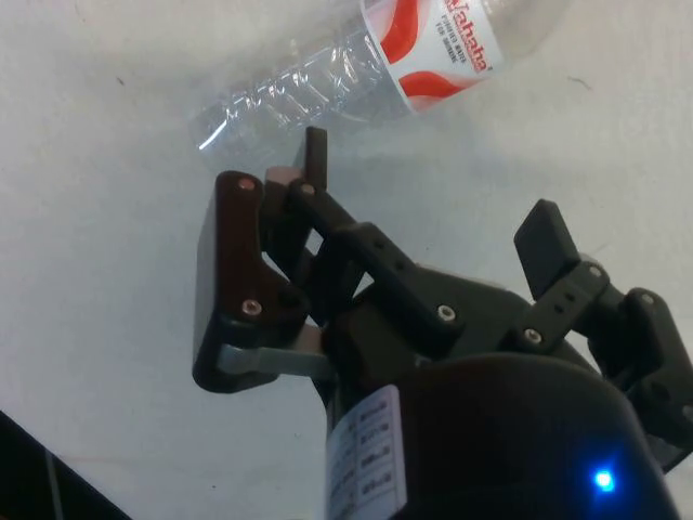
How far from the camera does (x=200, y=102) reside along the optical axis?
15.02 inches

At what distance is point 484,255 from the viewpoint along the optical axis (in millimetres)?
459

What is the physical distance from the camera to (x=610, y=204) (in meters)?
0.429

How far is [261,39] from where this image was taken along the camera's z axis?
0.356 meters

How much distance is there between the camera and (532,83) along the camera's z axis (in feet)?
1.223

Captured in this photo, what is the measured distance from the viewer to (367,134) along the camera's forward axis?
39.5cm

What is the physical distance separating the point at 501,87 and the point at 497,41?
83mm

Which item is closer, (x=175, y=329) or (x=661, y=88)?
(x=661, y=88)

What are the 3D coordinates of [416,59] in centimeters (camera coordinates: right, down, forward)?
(3.0, -9.6, 29.7)

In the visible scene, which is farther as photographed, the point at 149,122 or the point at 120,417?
the point at 120,417

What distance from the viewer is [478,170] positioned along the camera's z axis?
41.2cm

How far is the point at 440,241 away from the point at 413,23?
0.188 metres

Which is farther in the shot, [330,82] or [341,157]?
[341,157]

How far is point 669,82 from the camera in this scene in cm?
37.2

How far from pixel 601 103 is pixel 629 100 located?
1.5 centimetres

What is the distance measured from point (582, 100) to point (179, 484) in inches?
20.78

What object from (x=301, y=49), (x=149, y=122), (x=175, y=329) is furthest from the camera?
(x=175, y=329)

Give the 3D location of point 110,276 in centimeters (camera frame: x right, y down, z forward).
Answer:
(-17.1, 0.4, 47.7)

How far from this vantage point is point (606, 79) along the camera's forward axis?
14.61 inches

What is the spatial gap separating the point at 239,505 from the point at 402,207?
1.390 feet

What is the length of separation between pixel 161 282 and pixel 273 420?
187mm

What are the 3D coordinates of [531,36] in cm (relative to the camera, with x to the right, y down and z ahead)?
(9.8, -12.6, 35.5)

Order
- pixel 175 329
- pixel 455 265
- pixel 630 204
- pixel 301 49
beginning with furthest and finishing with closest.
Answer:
1. pixel 175 329
2. pixel 455 265
3. pixel 630 204
4. pixel 301 49
